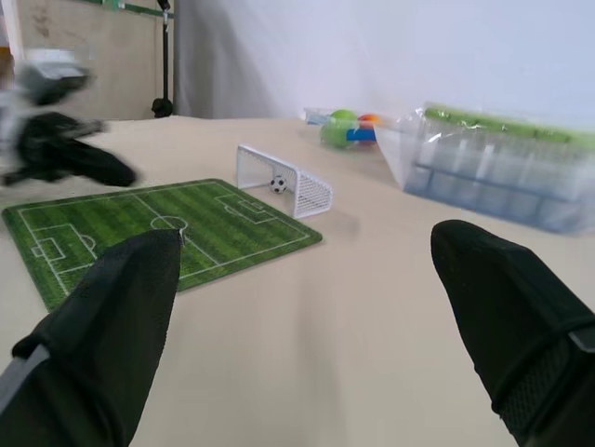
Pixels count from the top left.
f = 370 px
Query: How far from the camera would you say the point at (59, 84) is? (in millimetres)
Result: Looks like 301 millimetres.
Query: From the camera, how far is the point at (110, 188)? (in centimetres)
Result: About 40.4 centimetres.
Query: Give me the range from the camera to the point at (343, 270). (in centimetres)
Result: The depth is 31.0 centimetres.
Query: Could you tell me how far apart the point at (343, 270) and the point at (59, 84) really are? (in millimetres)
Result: About 284 millimetres apart.
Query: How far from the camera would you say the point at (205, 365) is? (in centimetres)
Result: That's 19.9 centimetres.
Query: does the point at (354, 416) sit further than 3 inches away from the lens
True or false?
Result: true
